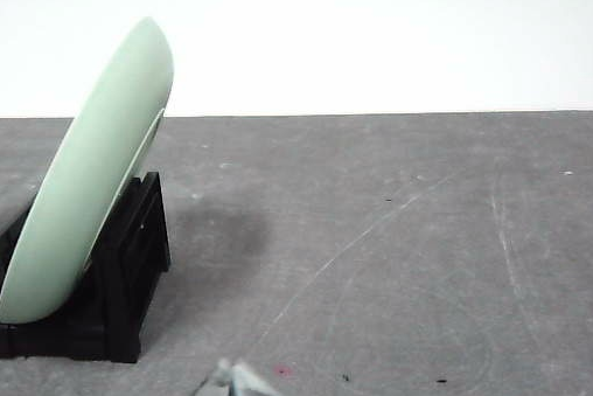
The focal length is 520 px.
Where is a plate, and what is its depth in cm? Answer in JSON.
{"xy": [107, 140], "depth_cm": 24.0}
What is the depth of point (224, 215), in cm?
48.6
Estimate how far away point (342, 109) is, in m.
0.730
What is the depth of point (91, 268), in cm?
29.4
